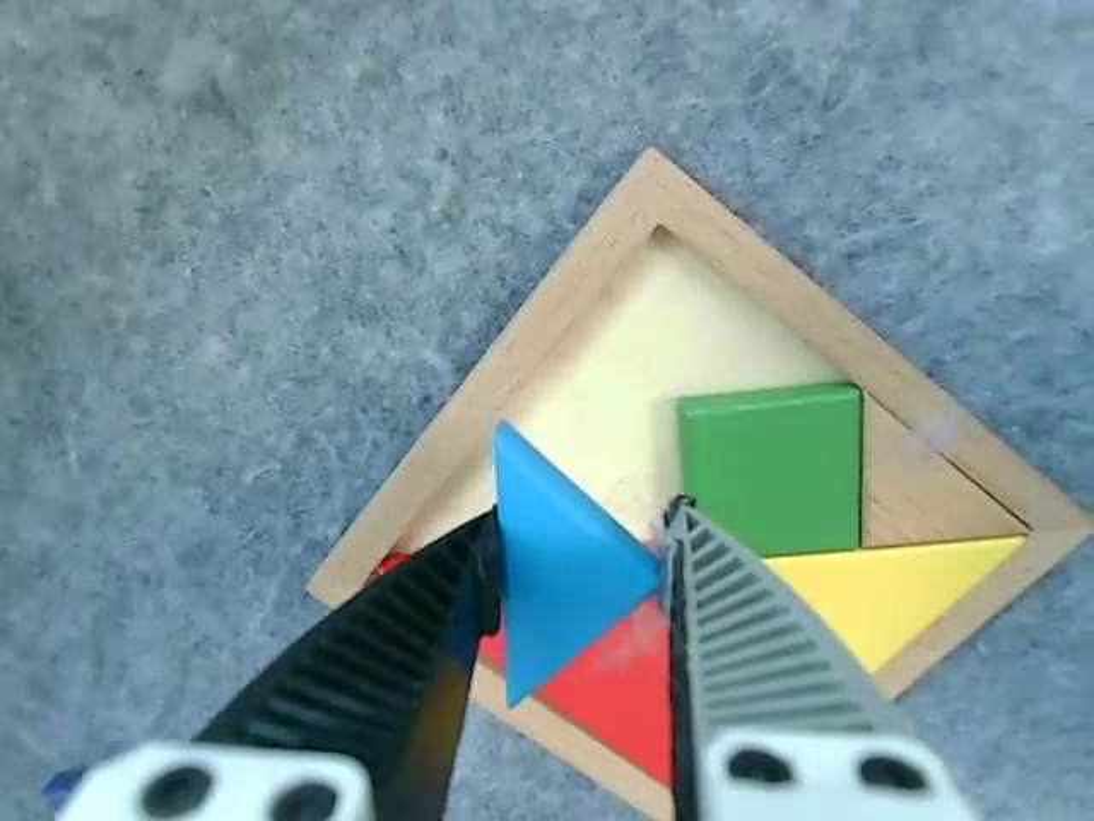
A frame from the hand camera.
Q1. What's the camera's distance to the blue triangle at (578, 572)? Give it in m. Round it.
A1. Maybe 0.13 metres.

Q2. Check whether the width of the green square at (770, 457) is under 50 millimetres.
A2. yep

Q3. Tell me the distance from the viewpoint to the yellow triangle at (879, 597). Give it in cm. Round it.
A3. 17 centimetres from the camera.

